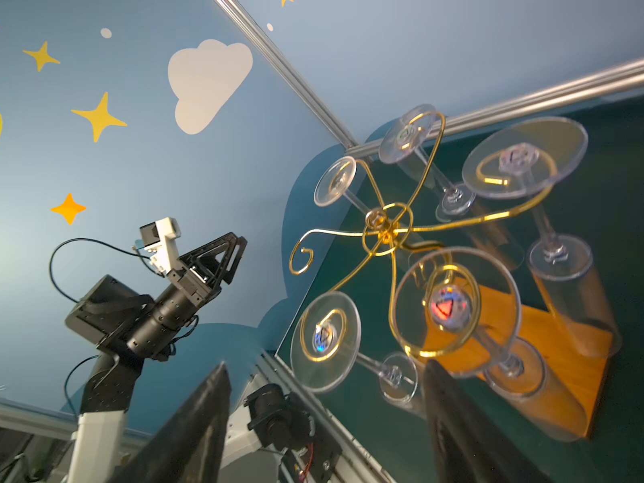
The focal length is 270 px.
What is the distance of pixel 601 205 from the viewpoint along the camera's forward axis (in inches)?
16.64

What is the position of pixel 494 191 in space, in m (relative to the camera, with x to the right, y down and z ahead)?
(0.117, -0.032, 0.184)

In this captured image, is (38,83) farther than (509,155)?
Yes

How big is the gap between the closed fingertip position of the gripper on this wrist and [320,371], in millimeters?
117

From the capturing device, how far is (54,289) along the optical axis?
60.7 centimetres

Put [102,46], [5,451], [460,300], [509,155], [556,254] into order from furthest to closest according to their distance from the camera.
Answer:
[5,451] > [102,46] > [556,254] > [509,155] > [460,300]

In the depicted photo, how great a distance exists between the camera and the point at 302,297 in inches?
37.69

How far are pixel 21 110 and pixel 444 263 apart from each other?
84.7 cm

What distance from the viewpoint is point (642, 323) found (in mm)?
338

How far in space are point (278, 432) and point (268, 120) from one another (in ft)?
2.51

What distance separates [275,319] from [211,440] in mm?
849

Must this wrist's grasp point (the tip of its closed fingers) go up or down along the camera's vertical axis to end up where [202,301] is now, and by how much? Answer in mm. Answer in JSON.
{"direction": "down", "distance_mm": 34}

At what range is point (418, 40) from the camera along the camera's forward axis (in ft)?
1.87

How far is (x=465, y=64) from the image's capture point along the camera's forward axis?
567 mm

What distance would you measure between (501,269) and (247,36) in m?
0.92

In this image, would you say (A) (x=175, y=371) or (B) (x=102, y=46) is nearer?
(B) (x=102, y=46)

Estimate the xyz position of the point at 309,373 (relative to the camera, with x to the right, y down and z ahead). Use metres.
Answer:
(-0.009, 0.092, 0.212)

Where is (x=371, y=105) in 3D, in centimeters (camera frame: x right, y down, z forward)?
(15.2, -39.1, 80.1)

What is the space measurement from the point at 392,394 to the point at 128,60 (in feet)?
2.81

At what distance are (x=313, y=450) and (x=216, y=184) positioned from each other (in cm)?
64.5

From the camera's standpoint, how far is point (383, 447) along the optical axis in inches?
19.21

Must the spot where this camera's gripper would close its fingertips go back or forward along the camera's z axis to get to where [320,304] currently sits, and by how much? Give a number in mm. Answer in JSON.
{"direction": "forward", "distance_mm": 142}

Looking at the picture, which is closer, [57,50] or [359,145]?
[57,50]

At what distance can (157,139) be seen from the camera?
2.236 feet

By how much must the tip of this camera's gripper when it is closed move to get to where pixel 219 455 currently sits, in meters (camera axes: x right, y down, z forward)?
(-0.031, 0.021, -0.005)

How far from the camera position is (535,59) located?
1.637 feet

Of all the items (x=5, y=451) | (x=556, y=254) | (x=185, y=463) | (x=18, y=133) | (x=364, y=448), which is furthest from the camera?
(x=5, y=451)
